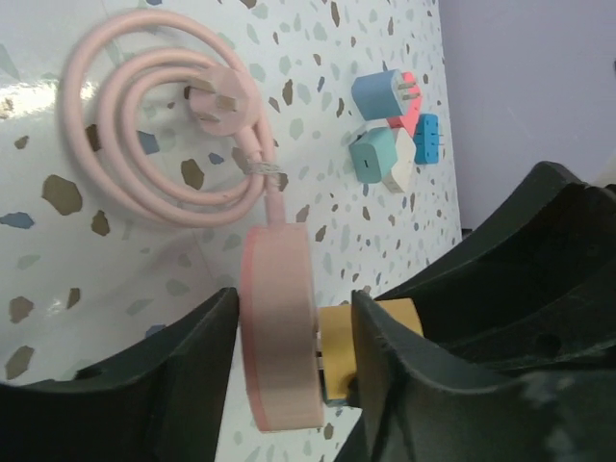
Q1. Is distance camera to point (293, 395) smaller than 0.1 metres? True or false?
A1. false

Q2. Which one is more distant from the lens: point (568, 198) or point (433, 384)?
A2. point (568, 198)

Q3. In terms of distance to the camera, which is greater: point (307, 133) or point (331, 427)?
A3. point (331, 427)

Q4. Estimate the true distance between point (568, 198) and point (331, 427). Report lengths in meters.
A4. 0.303 metres

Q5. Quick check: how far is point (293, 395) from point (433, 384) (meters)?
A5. 0.099 metres

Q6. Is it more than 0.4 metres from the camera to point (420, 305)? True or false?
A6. false

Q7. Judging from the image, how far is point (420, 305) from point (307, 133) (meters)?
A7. 0.186 metres

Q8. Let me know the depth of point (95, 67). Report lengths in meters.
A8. 0.177 metres

